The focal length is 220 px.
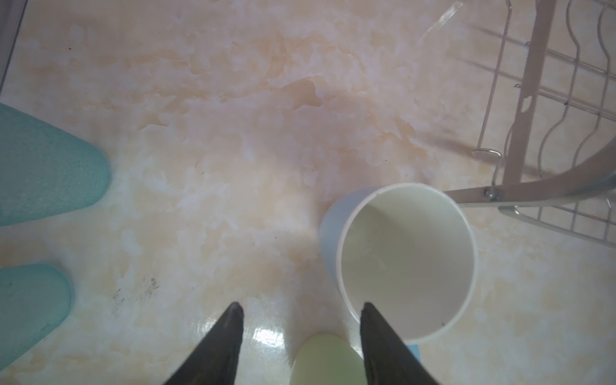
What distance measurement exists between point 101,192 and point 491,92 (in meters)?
0.41

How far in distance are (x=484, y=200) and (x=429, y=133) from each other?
0.10 metres

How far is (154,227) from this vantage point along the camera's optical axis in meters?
0.20

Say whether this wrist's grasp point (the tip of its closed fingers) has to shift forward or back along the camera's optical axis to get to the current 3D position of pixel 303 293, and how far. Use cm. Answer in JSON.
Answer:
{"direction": "forward", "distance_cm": 12.1}

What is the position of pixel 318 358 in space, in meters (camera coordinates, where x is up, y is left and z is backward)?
(-0.128, -0.015, -0.177)

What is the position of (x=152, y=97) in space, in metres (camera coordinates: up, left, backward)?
(0.085, 0.140, -0.205)

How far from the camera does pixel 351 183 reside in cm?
22.2

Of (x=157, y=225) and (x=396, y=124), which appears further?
(x=396, y=124)

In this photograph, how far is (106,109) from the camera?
20.1 cm

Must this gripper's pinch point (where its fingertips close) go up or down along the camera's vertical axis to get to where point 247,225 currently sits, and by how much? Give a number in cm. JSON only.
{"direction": "up", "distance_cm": 2.1}

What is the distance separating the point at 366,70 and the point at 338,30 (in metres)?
0.05

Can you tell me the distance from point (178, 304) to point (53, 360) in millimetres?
116

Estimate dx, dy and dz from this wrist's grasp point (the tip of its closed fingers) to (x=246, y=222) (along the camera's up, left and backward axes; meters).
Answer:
(0.024, 0.052, -0.117)

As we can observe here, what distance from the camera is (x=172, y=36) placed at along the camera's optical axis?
0.682 feet

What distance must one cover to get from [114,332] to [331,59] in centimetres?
32.3

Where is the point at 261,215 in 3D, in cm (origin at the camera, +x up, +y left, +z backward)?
(-2.2, 3.7, -21.3)

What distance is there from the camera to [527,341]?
23.7 centimetres

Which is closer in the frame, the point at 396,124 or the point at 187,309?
the point at 187,309

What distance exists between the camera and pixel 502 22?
0.789 feet

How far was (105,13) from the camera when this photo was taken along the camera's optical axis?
20.2 cm

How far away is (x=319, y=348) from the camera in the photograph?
0.19 m

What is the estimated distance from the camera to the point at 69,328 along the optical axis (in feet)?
0.64

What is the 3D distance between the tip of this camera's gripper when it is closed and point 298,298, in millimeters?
130

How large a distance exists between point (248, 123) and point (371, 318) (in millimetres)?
188
